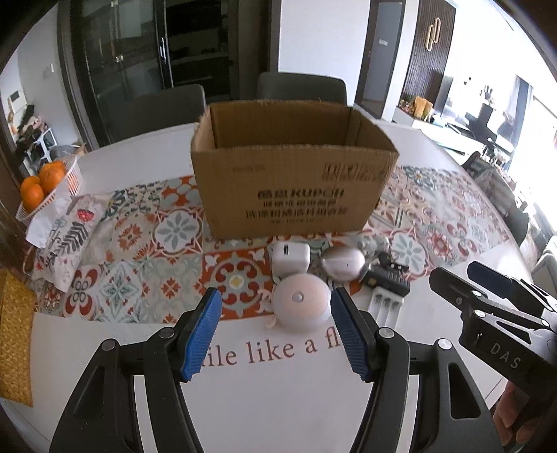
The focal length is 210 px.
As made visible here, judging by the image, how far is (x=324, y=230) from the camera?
313 millimetres

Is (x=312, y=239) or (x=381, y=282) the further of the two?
(x=312, y=239)

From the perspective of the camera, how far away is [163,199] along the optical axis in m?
0.362

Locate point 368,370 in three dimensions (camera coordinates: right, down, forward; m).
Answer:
(0.033, 0.048, 0.060)

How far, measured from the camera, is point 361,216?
29.3 centimetres

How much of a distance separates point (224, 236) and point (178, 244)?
3.05 inches

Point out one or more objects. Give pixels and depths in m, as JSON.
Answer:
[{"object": "small button", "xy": [299, 298], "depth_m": 0.228}, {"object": "open brown cardboard box", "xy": [289, 181], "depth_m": 0.228}, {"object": "silvery egg-shaped case", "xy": [343, 264], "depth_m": 0.263}, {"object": "black gadget", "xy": [386, 279], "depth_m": 0.250}, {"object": "white cube-shaped charger plug", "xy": [291, 260], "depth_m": 0.247}, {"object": "patterned floral tile-print runner", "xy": [139, 244], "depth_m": 0.297}]

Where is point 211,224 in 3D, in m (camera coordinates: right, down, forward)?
(-0.086, -0.016, 0.277)

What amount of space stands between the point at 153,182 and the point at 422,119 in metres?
2.844

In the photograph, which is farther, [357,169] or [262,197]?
[262,197]

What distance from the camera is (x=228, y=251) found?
0.989ft

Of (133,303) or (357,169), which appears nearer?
(357,169)

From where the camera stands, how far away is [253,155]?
195 mm

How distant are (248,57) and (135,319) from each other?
5.500 feet

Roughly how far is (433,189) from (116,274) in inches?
27.24

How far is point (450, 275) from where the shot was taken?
0.111 meters

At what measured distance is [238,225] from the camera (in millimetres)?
284

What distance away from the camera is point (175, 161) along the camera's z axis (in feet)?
1.446
